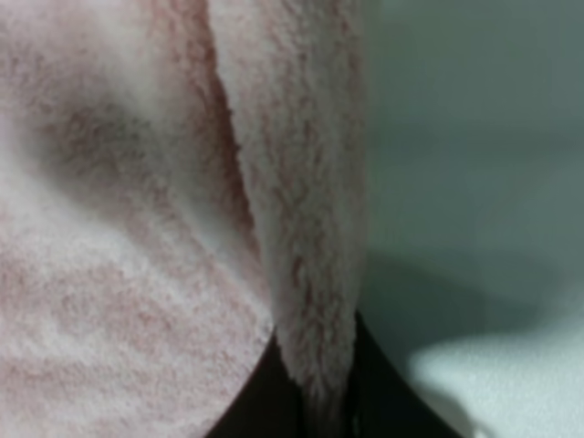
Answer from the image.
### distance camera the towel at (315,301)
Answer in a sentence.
It's 9.7 centimeters away.

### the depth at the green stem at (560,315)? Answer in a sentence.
I'd need a view that shows the green stem, and this one doesn't.

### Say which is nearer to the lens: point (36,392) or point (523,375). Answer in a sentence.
Point (523,375) sits closer.

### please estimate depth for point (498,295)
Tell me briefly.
Estimated at 9.7 centimeters.

